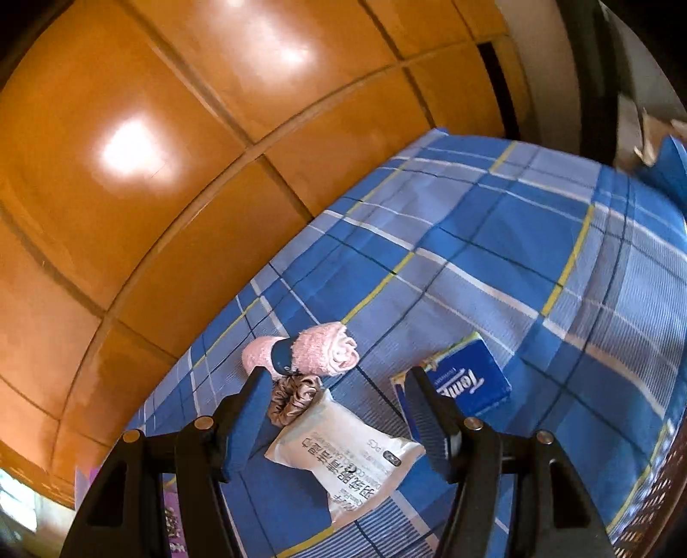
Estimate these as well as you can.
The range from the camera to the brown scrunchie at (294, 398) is 22 centimeters.
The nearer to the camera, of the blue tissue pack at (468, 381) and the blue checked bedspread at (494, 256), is the blue tissue pack.
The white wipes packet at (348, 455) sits 16 centimeters from the camera.
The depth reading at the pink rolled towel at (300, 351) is 23 centimeters.
